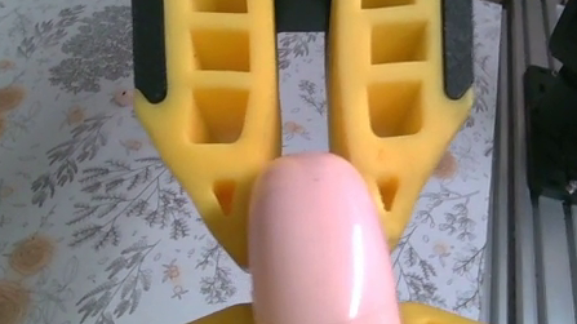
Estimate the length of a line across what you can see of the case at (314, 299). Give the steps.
Real span ≈ 1.9 cm
Edge pixels: (254, 307), (393, 289)
Apparent span = sqrt((393 - 254)^2 + (307 - 289)^2) = 140 px
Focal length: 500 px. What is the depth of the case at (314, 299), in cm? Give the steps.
Distance = focal length * real span / apparent span = 500 * 1.9 / 140 = 6.8 cm
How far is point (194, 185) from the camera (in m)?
0.090
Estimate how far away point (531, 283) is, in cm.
39.0
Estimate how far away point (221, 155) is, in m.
0.090
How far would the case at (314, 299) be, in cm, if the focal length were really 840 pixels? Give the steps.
Distance = focal length * real span / apparent span = 840 * 1.9 / 140 = 11.4 cm
